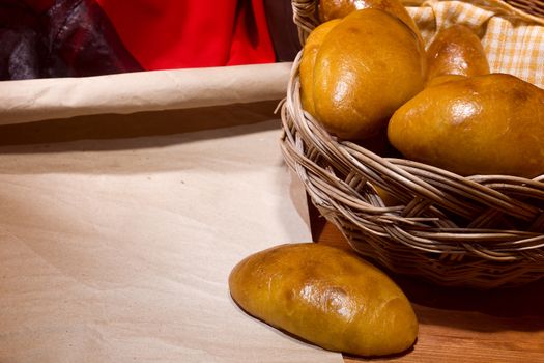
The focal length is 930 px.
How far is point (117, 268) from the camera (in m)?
0.69
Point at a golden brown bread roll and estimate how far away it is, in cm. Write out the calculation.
Position in the image: (326, 299)
Edges: (233, 270), (416, 328)
Apparent size = sqrt((416 - 233)^2 + (328 - 270)^2) = 192 px
Physical size: about 12.5 cm
Depth = focal length * physical size / apparent size = 930 * 12.5 / 192 = 60.5 cm
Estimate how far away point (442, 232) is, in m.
0.58
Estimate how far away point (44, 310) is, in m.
0.64
